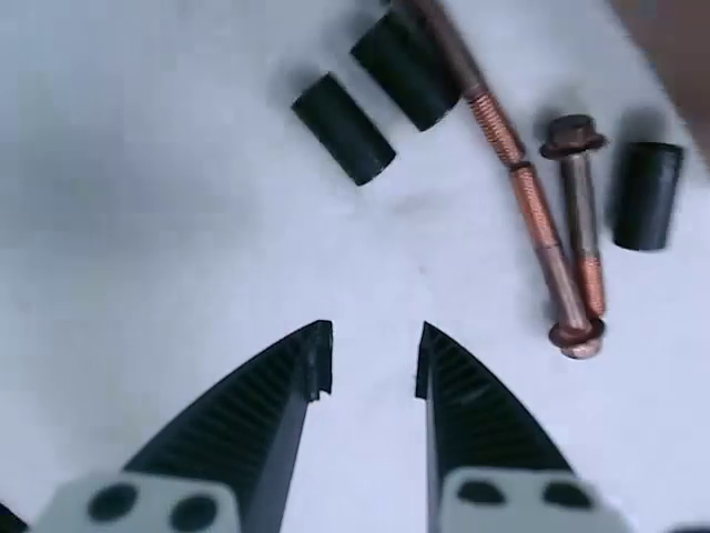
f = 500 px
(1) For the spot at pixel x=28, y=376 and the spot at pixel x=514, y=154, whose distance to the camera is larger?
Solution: spot at pixel x=28, y=376
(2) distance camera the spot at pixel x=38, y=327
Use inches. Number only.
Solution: 7.8
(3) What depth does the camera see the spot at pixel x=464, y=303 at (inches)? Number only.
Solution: 7.6
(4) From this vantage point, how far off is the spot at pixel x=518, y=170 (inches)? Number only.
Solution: 6.6
